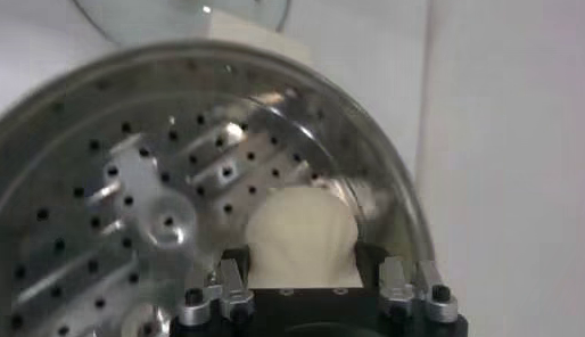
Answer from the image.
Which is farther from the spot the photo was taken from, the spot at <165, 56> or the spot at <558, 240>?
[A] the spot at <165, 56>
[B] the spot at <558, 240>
[B] the spot at <558, 240>
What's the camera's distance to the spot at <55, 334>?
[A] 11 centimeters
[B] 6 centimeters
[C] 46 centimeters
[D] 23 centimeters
[D] 23 centimeters
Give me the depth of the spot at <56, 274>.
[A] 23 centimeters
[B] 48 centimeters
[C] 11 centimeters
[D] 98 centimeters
[A] 23 centimeters
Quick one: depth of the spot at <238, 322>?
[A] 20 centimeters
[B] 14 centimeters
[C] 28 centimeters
[B] 14 centimeters
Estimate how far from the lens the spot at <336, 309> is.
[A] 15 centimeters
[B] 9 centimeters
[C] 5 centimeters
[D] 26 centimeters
[A] 15 centimeters
